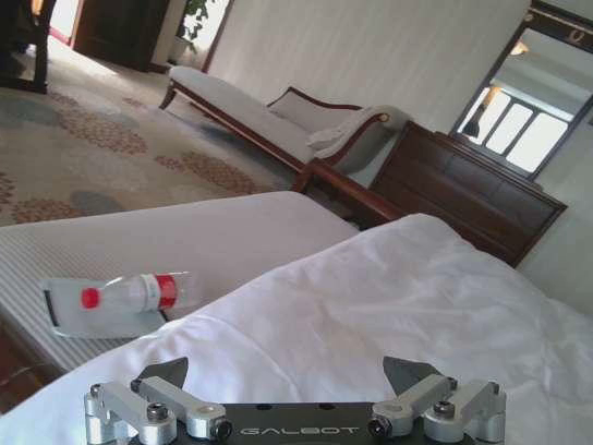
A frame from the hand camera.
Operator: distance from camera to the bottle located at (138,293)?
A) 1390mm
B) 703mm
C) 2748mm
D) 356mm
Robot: B
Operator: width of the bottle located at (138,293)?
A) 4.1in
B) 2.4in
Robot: B
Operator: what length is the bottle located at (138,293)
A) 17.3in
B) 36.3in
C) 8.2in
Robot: C
